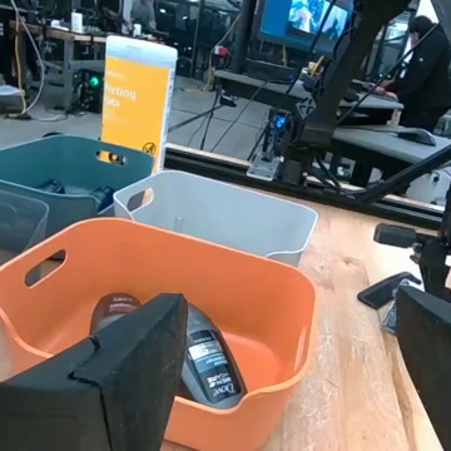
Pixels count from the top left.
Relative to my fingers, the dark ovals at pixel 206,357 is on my left.
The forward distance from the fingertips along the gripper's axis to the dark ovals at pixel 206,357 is 5 inches.
